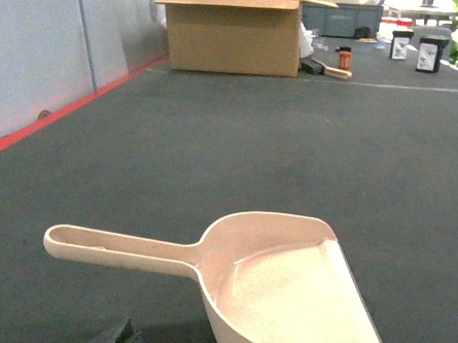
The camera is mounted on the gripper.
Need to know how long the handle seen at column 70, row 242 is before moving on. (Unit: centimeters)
Approximately 12.7 cm.
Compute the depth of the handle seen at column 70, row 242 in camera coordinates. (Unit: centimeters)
Around 35.4 cm.
